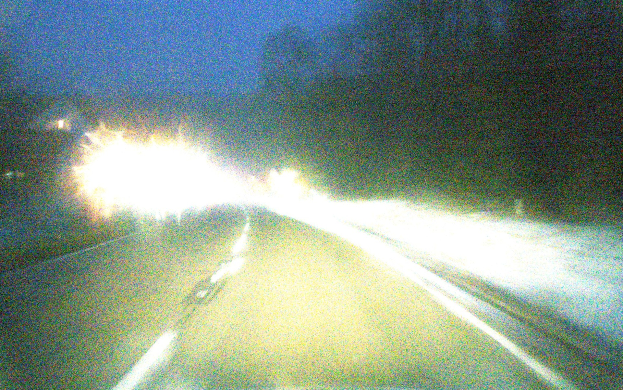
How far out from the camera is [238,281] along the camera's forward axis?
9.14m

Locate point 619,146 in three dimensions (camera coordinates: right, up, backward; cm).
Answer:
(670, 96, -1158)

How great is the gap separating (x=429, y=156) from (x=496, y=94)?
1074 cm

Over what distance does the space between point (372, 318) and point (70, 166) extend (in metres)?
77.6

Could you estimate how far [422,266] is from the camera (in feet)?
33.8

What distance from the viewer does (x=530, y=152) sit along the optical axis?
58.9ft

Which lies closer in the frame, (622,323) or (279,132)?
(622,323)

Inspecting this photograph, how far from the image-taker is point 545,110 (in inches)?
618

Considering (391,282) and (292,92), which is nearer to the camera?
(391,282)

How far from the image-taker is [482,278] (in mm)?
10118

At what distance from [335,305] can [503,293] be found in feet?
10.3

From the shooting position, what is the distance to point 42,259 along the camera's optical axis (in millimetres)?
10831

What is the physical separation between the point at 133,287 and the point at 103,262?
2.96 metres

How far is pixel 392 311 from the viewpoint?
22.3 ft

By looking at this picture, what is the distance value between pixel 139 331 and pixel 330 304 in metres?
2.68

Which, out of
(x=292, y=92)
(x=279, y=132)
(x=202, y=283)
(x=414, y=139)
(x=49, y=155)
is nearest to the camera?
(x=202, y=283)

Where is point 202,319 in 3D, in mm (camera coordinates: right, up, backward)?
(-1375, -1463, -6313)

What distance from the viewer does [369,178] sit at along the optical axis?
40482mm

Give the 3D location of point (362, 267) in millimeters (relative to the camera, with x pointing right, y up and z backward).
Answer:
(927, -1446, -10523)

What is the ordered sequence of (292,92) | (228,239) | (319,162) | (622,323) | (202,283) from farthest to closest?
(292,92) > (319,162) > (228,239) > (202,283) > (622,323)

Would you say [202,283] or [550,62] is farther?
[550,62]

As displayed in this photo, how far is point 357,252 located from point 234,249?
316 centimetres

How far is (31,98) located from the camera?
991 inches
